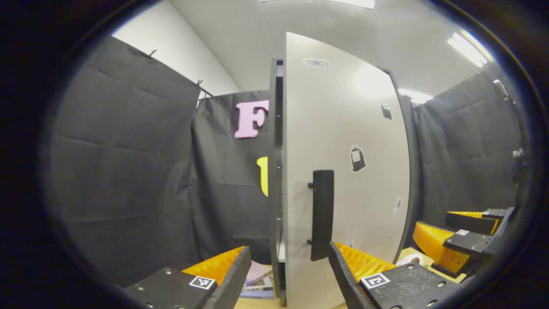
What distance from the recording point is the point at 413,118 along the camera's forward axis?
1089 millimetres

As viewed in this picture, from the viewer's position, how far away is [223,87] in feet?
7.894

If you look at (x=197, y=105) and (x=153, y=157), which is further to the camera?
(x=197, y=105)

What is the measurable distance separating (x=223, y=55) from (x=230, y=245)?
2.865 metres

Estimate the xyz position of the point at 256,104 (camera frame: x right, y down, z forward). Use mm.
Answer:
(-150, -450, 1223)

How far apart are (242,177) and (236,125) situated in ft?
1.501

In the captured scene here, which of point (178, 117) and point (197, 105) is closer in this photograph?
point (178, 117)

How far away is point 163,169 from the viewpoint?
869 mm

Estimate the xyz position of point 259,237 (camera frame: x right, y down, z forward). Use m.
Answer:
(-0.110, 0.613, 0.922)

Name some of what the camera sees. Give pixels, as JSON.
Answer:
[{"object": "light grey door", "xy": [347, 180]}, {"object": "tall cabinet", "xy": [277, 180]}]

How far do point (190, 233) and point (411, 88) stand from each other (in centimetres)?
409.8

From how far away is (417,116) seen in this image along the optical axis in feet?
3.438

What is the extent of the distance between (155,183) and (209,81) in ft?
5.979

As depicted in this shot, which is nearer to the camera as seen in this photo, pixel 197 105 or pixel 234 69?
pixel 197 105

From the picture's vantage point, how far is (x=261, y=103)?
122.2 centimetres

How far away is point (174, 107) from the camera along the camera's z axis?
0.990m

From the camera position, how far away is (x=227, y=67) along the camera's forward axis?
8.024 feet

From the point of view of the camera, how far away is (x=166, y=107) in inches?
35.98
